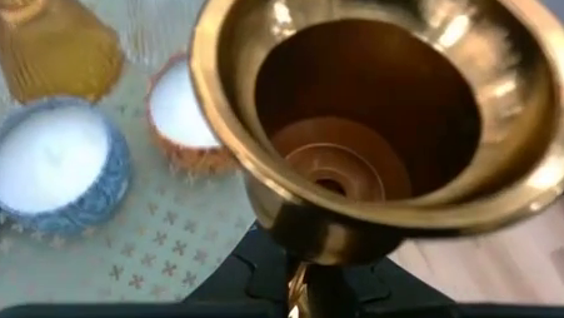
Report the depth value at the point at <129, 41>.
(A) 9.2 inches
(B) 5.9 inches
A
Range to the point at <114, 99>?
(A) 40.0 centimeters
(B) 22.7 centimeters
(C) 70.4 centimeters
B
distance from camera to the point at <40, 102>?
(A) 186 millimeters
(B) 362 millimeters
A
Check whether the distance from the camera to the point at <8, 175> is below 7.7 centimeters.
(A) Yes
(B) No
B
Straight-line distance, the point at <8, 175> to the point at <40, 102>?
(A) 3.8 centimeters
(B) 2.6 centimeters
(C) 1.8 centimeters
A
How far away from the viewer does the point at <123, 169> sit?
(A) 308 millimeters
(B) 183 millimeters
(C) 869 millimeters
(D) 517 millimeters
B
